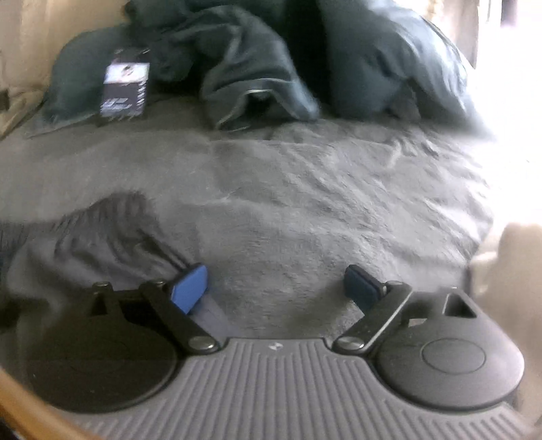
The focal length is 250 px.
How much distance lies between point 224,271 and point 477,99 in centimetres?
68.2

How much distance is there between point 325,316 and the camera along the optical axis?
132mm

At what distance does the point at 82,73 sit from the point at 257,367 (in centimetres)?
46.5

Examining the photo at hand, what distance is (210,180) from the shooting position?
0.691 feet

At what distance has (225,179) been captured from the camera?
0.21m

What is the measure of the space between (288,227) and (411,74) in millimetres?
348

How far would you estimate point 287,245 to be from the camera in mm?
170

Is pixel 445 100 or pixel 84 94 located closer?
pixel 84 94

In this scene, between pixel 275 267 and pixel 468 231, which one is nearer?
pixel 275 267

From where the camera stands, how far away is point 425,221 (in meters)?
0.22

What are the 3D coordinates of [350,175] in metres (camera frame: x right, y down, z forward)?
(0.078, -0.040, 0.256)

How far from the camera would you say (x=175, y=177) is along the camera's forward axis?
0.20 m

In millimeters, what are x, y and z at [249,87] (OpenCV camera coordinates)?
(-27, -130, 237)

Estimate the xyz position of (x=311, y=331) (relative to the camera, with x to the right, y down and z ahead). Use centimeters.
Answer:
(1.9, 6.3, 12.4)

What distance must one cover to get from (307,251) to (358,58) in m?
0.30

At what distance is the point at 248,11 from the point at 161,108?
200 mm

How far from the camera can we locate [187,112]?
310mm

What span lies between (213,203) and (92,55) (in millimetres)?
396

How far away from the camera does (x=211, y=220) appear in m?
0.18

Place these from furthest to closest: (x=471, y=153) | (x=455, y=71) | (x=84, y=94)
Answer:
(x=471, y=153) → (x=455, y=71) → (x=84, y=94)

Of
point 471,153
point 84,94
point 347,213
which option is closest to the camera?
point 347,213

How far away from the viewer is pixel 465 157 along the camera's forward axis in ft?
1.30

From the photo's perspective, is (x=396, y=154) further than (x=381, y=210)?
Yes
